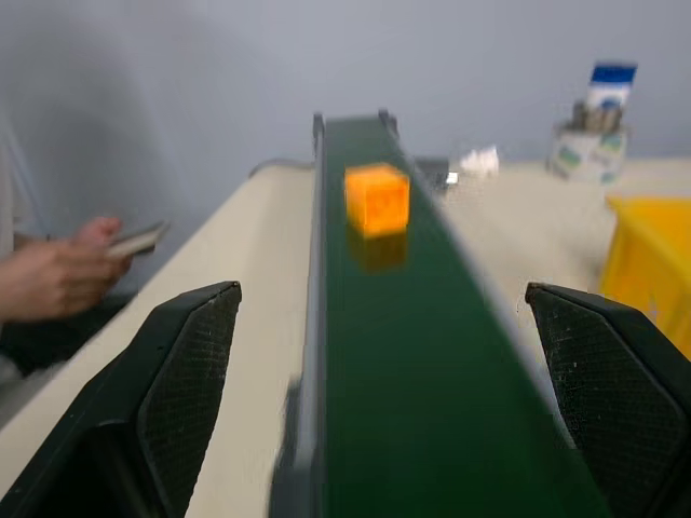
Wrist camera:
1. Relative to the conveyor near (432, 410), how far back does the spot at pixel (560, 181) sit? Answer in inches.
15.3 in
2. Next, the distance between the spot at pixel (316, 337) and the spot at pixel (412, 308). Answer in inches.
1.9 in
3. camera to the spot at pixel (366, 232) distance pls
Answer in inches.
10.8 in
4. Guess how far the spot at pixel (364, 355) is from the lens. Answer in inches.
6.9 in
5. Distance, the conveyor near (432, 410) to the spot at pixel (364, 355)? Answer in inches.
1.5 in
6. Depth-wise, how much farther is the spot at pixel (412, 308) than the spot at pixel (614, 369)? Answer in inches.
5.1 in
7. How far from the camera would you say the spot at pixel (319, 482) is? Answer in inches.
5.0 in
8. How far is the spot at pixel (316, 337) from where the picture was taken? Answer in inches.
7.4 in
